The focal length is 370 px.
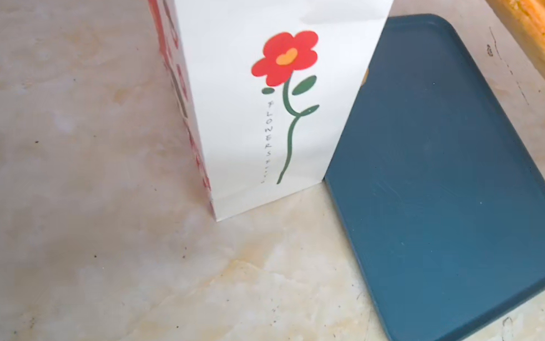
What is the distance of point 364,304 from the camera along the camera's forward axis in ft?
1.163

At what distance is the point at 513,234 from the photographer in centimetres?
38.2

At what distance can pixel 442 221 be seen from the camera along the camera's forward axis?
385mm

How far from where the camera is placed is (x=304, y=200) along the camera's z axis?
0.396m

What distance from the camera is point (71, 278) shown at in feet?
1.190

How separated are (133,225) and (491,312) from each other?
35.3 centimetres

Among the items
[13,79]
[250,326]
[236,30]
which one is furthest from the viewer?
[13,79]

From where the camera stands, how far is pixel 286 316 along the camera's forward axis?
1.152 ft

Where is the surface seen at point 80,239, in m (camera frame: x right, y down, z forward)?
(-0.151, 0.053, 0.375)

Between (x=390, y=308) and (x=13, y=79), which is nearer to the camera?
(x=390, y=308)

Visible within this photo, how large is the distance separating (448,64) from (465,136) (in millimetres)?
113

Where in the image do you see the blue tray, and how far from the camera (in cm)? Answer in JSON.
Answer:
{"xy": [442, 199], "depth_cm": 39.6}

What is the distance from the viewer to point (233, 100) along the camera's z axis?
227 millimetres

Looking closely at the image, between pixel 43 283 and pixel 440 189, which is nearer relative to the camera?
pixel 43 283

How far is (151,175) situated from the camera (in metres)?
0.401

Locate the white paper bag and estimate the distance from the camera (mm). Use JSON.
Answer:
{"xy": [281, 84], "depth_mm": 230}

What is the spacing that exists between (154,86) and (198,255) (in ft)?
0.588

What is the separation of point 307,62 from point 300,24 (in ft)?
0.100

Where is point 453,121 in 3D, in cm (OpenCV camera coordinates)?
(23.1, -5.8, 43.8)
